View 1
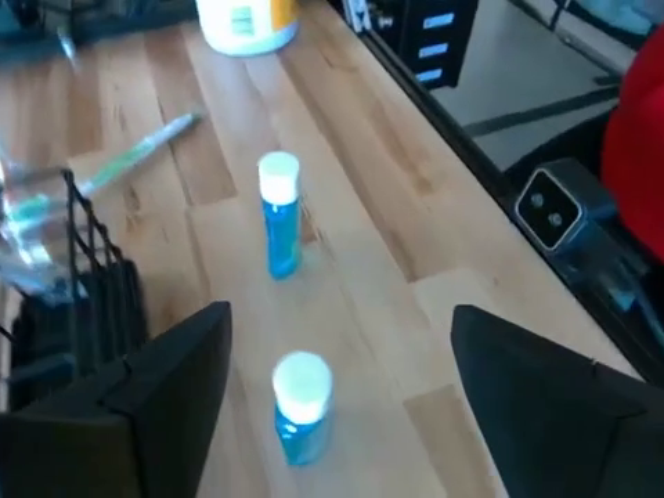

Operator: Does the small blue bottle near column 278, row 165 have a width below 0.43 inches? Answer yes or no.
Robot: No
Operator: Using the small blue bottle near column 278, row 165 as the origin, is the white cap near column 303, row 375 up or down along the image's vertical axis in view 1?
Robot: down
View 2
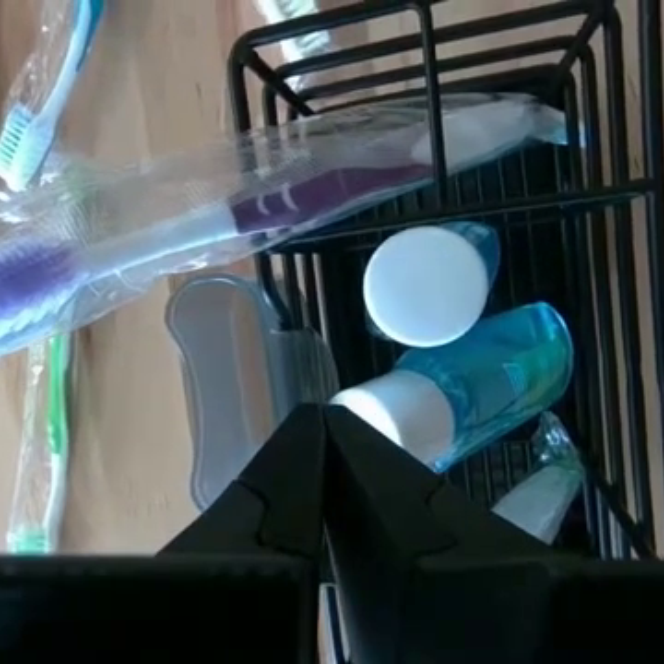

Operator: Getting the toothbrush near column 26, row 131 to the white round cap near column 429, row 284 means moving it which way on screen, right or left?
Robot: right
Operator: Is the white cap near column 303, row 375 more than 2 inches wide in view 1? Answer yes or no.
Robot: No
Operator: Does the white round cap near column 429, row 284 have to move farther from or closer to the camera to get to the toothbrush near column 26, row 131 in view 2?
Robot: farther
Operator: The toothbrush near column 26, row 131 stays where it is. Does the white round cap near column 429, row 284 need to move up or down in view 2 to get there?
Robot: up
